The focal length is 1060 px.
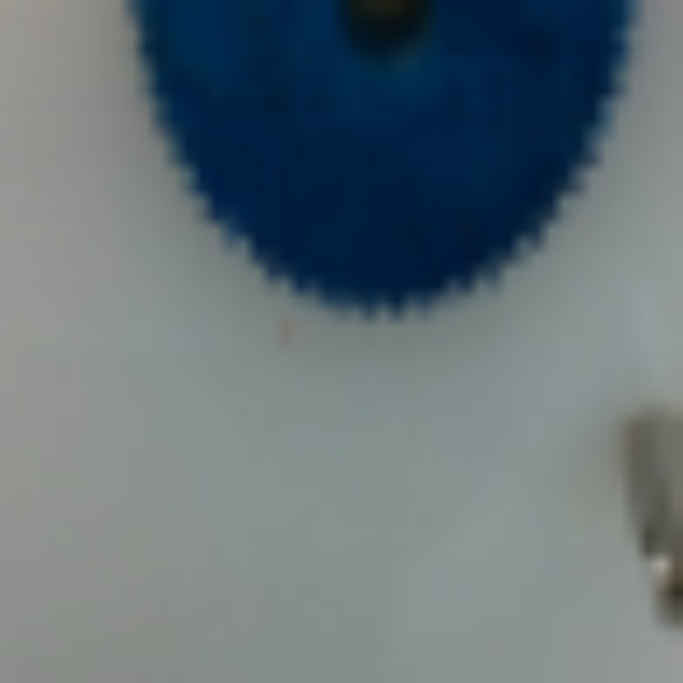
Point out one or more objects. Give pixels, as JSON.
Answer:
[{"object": "small grey cylinder", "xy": [676, 508]}]

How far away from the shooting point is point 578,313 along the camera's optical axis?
0.347m

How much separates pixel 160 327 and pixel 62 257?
3.9 centimetres

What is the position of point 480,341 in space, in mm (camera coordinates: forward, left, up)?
(345, -46, 0)

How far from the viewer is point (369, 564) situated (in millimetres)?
370

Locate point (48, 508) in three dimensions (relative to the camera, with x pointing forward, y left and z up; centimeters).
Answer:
(36.8, 10.5, -6.0)

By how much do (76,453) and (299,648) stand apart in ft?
0.363

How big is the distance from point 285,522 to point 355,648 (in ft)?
0.196

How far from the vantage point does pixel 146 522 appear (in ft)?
1.211

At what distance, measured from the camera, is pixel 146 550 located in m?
0.373

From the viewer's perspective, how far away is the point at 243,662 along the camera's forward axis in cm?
38.8

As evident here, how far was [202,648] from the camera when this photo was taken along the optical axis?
386mm

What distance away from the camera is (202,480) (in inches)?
14.28

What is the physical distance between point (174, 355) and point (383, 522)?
0.092m

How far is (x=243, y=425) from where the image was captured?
355 millimetres
